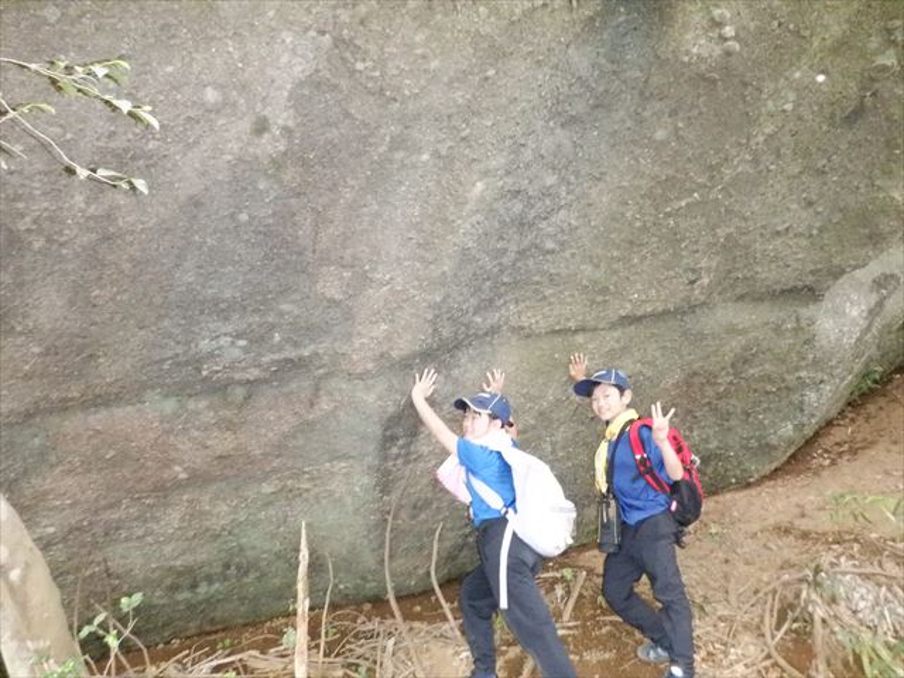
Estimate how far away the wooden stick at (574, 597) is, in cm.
417.4
